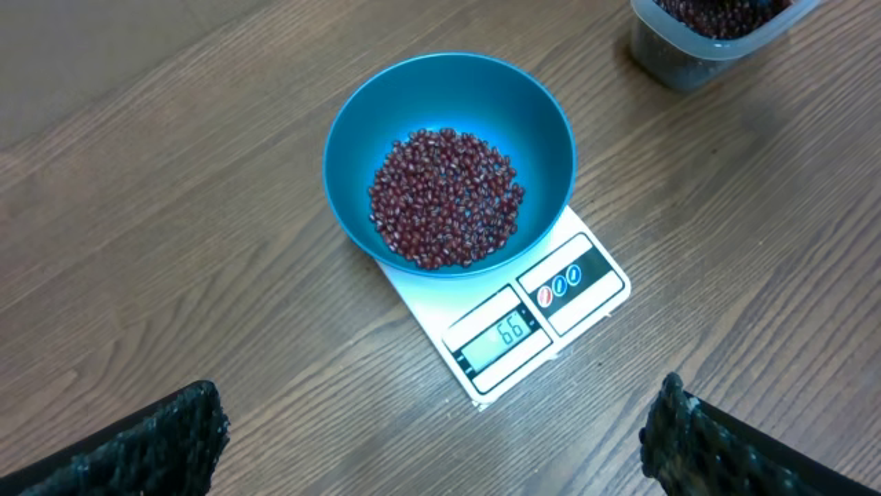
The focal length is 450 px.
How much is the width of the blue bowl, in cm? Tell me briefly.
roughly 16.6 centimetres
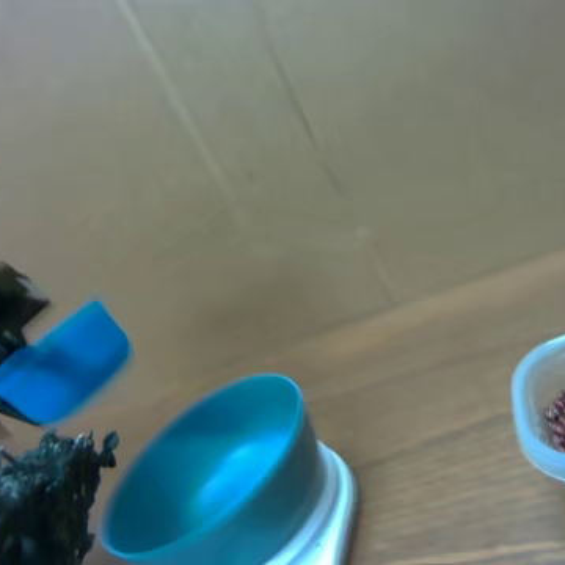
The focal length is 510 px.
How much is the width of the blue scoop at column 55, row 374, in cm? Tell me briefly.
roughly 4.9 centimetres
